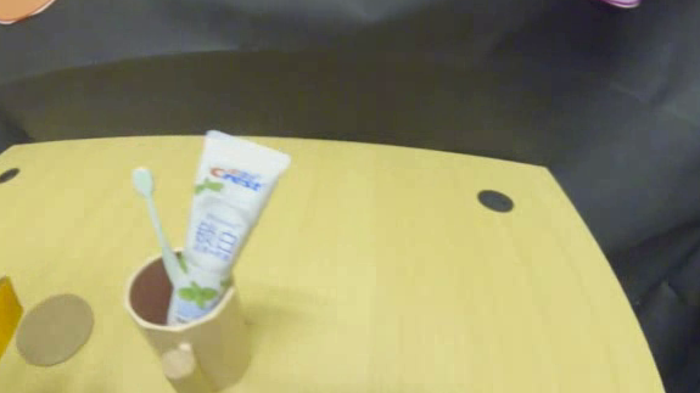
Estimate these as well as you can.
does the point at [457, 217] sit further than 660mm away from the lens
No
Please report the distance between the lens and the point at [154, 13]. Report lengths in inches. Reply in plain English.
Seen from the camera, the point at [154, 13] lies at a depth of 19.5in.
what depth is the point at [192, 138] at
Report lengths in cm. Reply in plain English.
From the lens, the point at [192, 138] is about 62.0cm away.
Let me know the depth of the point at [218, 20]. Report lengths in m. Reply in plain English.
Along the camera's viewing axis, the point at [218, 20] is 0.506m out.
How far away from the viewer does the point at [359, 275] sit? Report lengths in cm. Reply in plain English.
From the lens, the point at [359, 275] is about 37.5cm away.
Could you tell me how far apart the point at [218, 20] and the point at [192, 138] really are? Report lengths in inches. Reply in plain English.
The point at [192, 138] lies at a distance from the point at [218, 20] of about 9.2in.
